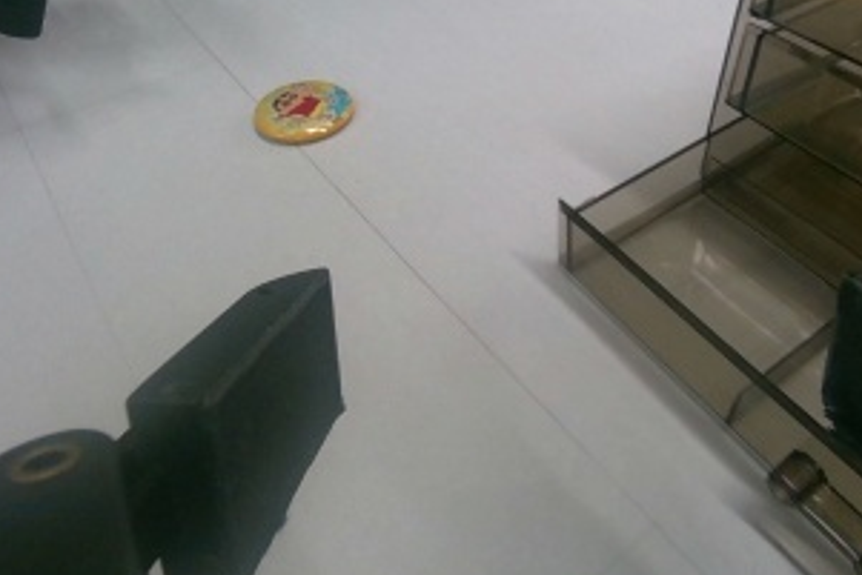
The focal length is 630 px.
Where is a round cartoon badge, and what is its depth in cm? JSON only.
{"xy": [304, 110], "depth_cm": 27.7}
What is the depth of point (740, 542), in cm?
15.9
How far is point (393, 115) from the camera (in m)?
0.284
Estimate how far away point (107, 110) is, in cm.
28.9
